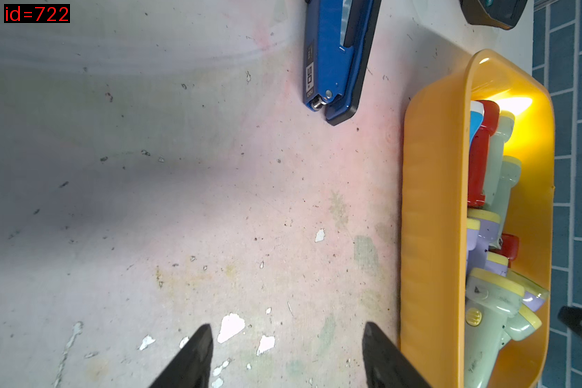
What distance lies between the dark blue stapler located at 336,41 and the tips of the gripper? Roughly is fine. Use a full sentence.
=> Measured at the fingertips, my distance to the dark blue stapler located at 336,41 is 7 in.
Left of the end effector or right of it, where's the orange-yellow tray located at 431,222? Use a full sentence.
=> Aligning the TCP with the orange-yellow tray located at 431,222 requires a shift to the right.
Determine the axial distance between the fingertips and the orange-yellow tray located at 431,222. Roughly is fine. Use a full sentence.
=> The remaining forward travel before the fingers are even with the orange-yellow tray located at 431,222 is 5 in.
